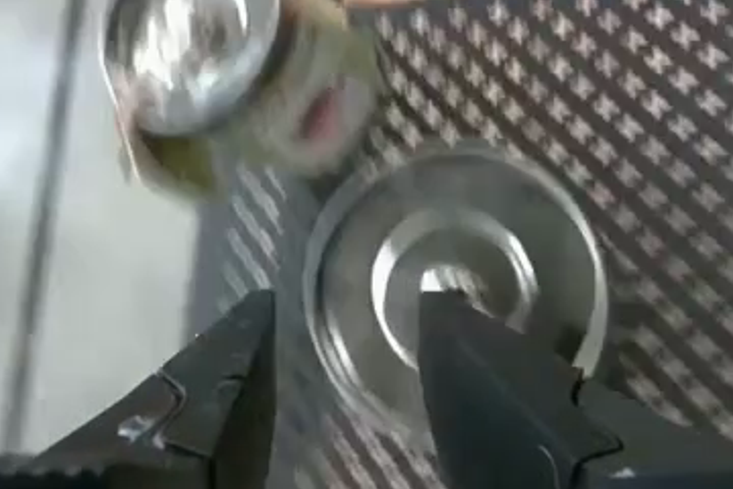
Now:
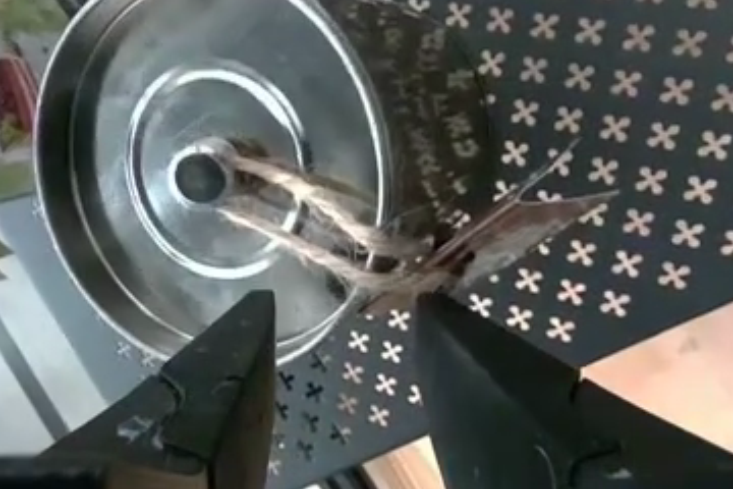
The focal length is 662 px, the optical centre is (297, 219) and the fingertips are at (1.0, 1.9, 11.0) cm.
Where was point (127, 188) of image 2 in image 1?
[373, 261]
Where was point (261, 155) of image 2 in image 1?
[488, 306]
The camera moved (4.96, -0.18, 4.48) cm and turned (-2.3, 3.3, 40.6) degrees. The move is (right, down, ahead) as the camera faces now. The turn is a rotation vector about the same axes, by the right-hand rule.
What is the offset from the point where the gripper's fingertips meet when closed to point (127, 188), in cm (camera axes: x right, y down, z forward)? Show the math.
In image 1: (373, 261)
Lens distortion: small
Corrected for the turn = (373, 261) rotated by (2.3, -3.3, -40.6) degrees = (338, 190)
Shift in x = 338 − 127 = 211 px
Pixels from centre = 338 − 297 = 41 px
Depth = (focal length × move right − pixels from centre × move ahead) / shift = (662 × 4.96 − 41 × 4.48) / 211 = (3283.52 − 183.68) / 211 = 3099.84 / 211 = 14.7 cm
Right of the camera = (x − centre x) × depth / focal length = (127 − 297) × 14.7 / 662 = -3.8 cm
Down from the camera = (y − centre y) × depth / focal length = (188 − 219) × 14.7 / 662 = -0.7 cm
From the fingertips = (right, down, depth) − fingertips = (-3.8, -0.7, 14.7) − (1.0, 1.9, 11.0) = (-4.8, -2.6, 3.7) cm
Would closing now pinch that exact spot? no
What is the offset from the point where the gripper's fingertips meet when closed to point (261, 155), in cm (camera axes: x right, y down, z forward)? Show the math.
In image 1: (488, 306)
Lens distortion: small
Corrected for the turn = (488, 306) rotated by (2.3, -3.3, -40.6) degrees = (452, 150)
Shift in x = 452 − 261 = 191 px
Pixels from centre = 452 − 297 = 155 px
Depth = (focal length × move right − pixels from centre × move ahead) / shift = (662 × 4.96 − 155 × 4.48) / 191 = (3283.52 − 694.4) / 191 = 2589.12 / 191 = 13.6 cm
Right of the camera = (x − centre x) × depth / focal length = (261 − 297) × 13.6 / 662 = -0.7 cm
Down from the camera = (y − centre y) × depth / focal length = (155 − 219) × 13.6 / 662 = -1.3 cm
From the fingertips = (right, down, depth) − fingertips = (-0.7, -1.3, 13.6) − (1.0, 1.9, 11.0) = (-1.7, -3.2, 2.6) cm
Would closing now pinch that exact spot? no
